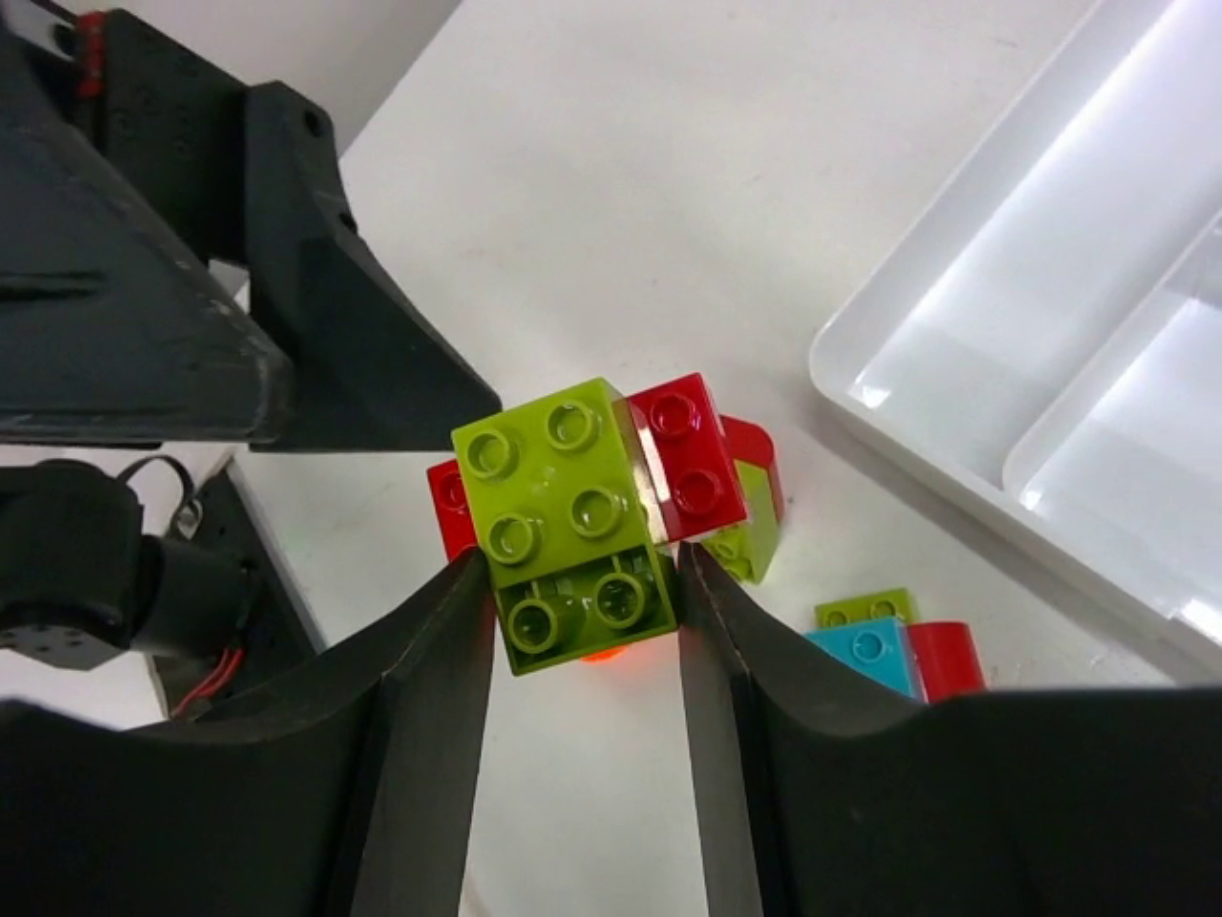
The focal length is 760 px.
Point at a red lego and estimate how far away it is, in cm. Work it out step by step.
Location: (690, 451)
Edges: (667, 383), (714, 530)
Size in the image = √((714 - 667)² + (530 - 383)²) = 154 px
True size ≈ 3.1 cm
Distance = focal length · true size / size in the image = 760 · 3.1 / 154 = 15.3 cm
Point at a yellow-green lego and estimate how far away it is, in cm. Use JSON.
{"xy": [568, 512], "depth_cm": 12.9}
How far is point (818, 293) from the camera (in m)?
0.322
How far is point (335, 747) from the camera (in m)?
0.062
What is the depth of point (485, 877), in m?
0.311
